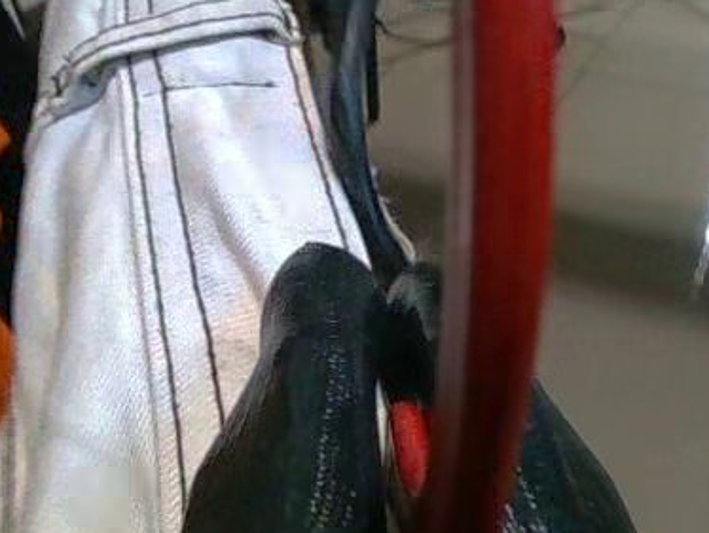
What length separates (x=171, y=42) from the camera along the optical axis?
178 mm

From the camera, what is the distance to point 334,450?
6.3 cm

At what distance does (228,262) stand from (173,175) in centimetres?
2.9

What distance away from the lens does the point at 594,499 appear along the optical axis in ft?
0.211

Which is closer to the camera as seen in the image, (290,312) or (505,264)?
(505,264)

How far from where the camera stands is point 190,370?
11.4 cm

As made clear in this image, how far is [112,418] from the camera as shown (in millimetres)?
110

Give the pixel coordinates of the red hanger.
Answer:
(486, 148)

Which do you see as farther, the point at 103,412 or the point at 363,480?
the point at 103,412

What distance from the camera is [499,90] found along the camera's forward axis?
0.169 ft

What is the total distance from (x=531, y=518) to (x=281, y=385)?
0.024m

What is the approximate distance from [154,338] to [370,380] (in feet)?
0.182

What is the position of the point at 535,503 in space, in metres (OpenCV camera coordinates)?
(0.014, 0.019, 0.062)

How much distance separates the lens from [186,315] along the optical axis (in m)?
0.120

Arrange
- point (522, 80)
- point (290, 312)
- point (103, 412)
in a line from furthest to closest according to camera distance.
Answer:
point (103, 412) > point (290, 312) > point (522, 80)

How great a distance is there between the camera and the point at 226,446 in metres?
0.070

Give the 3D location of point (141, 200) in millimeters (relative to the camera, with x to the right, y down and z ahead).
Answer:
(-40, -12, 142)
